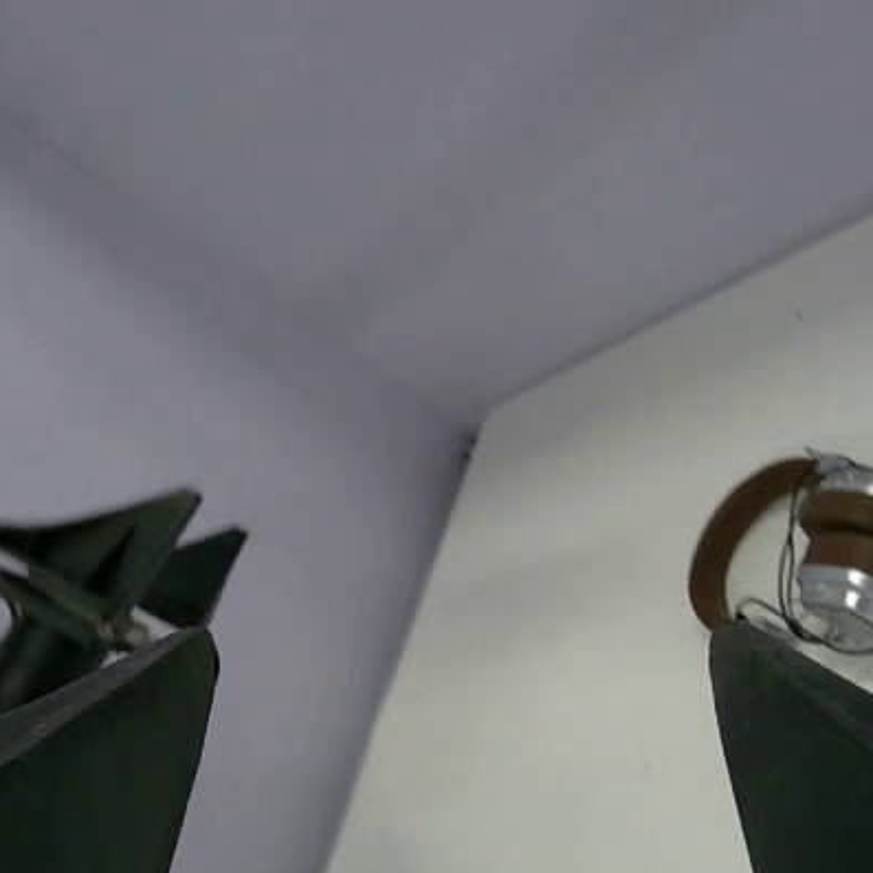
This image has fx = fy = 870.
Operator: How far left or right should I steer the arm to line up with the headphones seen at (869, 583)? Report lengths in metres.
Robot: 0.224 m to the right to line up with the headphones seen at (869, 583).
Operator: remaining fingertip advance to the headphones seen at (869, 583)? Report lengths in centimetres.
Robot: 21.6 cm or so.
